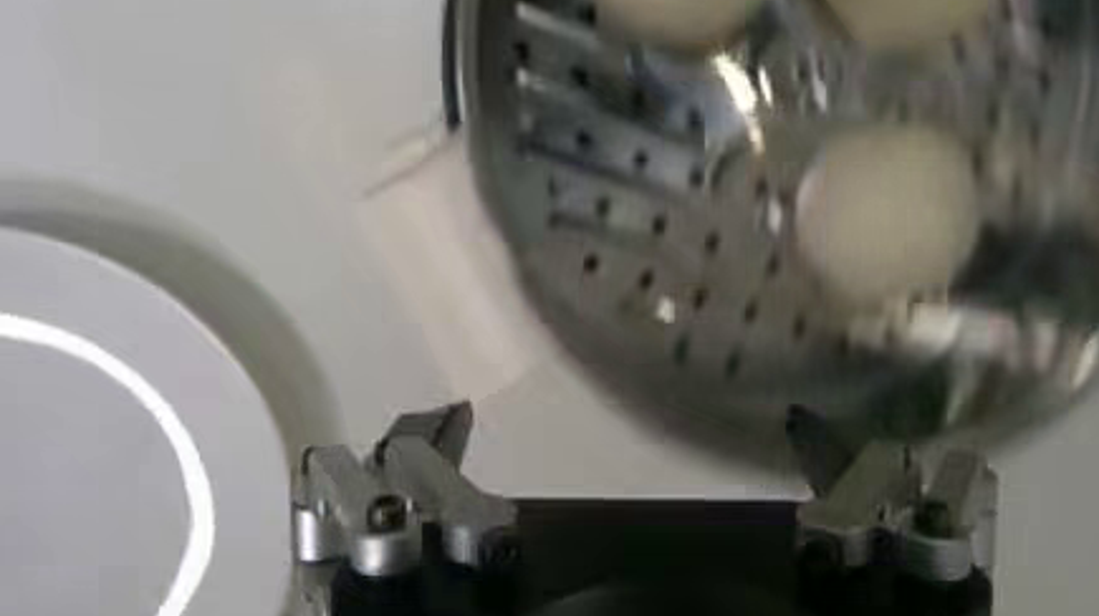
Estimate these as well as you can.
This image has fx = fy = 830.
### Could you tell me the width of the baozi?
73 mm.

### In this picture, how far from the camera is the steamer?
329 mm.

### What's nearer the camera in this picture, the plate or the baozi?
The baozi.

